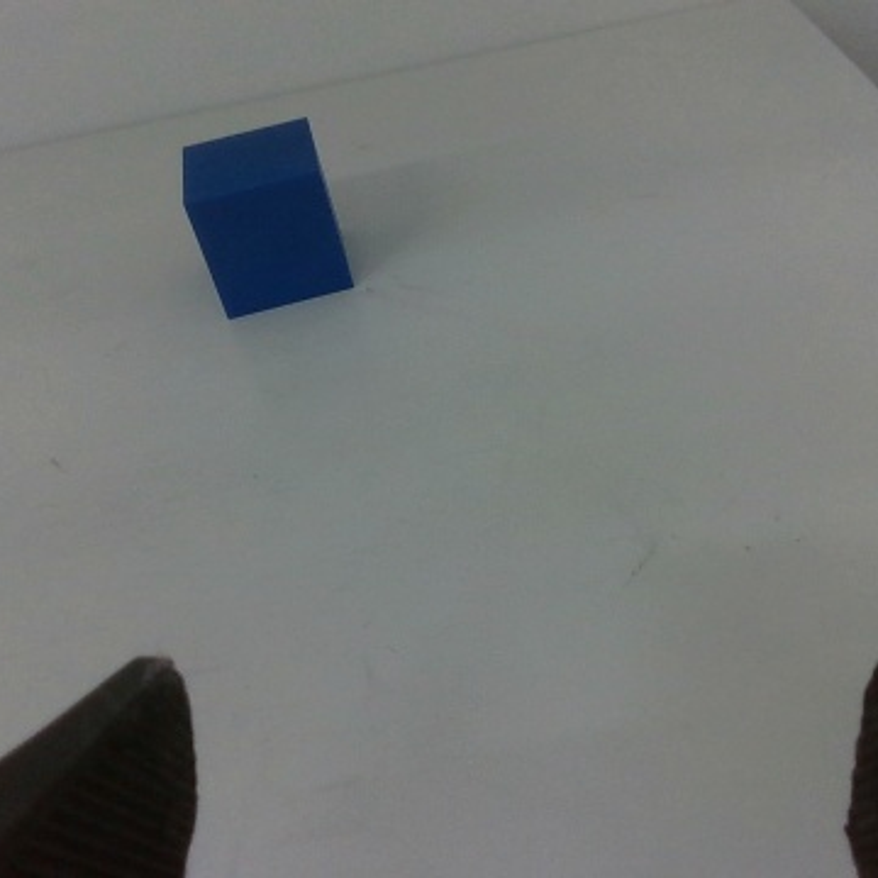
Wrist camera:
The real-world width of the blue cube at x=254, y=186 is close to 2 inches.
